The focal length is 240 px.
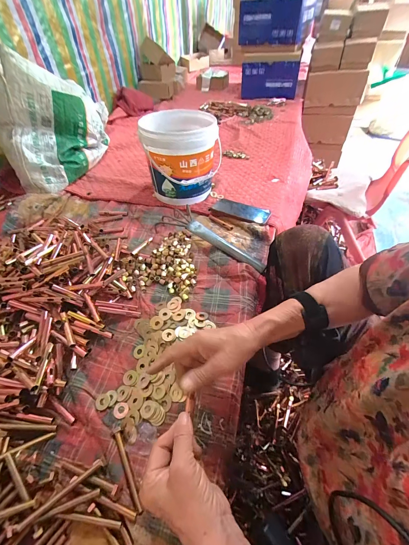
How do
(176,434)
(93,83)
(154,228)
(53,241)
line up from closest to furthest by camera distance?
(176,434)
(53,241)
(154,228)
(93,83)

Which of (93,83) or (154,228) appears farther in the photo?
(93,83)

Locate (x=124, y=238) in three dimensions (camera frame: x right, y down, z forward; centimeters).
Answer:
(-21.6, -9.1, 65.6)

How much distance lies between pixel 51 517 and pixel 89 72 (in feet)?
5.460

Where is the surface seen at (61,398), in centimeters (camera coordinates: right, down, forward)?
(-24.3, 21.4, 41.3)

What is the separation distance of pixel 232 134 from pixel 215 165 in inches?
13.98

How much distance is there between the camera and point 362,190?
1084 mm

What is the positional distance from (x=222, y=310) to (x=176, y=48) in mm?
2689

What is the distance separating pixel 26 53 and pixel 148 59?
3.253 ft

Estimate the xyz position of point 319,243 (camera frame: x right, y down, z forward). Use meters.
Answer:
(0.210, -0.053, 0.443)

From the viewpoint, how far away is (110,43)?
133.4cm

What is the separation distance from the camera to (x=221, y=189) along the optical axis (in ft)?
2.590

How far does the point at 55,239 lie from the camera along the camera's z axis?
581 millimetres

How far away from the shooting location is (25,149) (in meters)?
0.750

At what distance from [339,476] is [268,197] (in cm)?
65.2

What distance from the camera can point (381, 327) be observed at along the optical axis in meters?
0.285

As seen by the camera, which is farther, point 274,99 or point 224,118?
point 274,99

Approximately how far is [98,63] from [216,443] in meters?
1.741

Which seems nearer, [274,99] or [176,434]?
[176,434]

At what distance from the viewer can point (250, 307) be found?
0.492 metres

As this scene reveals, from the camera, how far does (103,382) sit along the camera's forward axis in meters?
0.430

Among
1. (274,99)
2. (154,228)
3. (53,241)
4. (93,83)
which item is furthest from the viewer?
(274,99)

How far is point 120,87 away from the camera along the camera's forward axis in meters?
1.438
